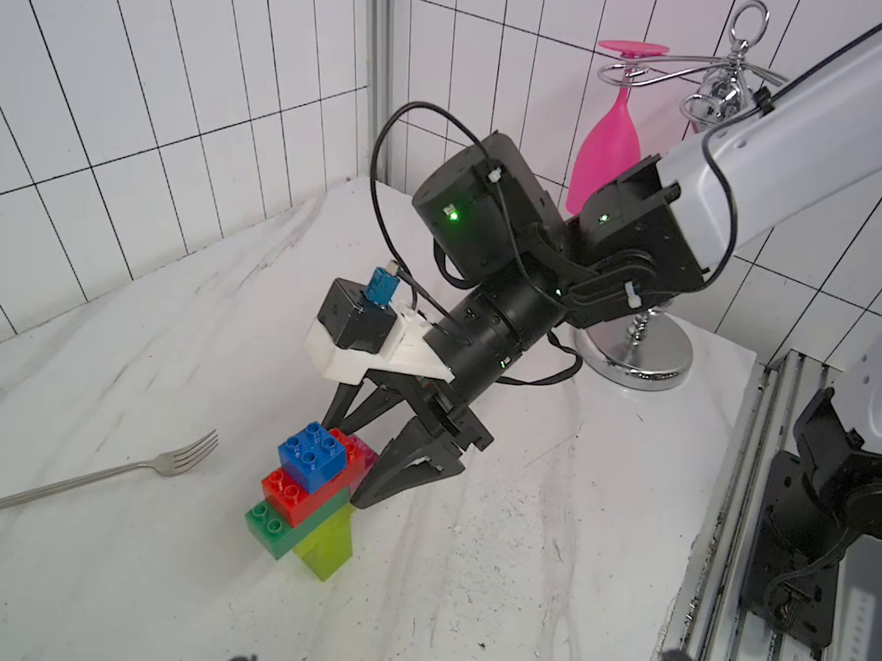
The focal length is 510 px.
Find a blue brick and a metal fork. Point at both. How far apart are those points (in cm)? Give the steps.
Blue brick: pixel (313, 453), depth: about 33.6 cm
Metal fork: pixel (172, 463), depth: about 45.1 cm
Gap in the image plane: about 15.7 cm
Depth gap = 45.1 - 33.6 = 11.5 cm
Total distance = sqrt(gap in the image plane^2 + depth gap^2) = sqrt(15.7^2 + 11.5^2) = 19.5 cm
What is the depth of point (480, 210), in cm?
30.3
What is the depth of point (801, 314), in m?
0.65
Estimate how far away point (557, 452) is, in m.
0.52
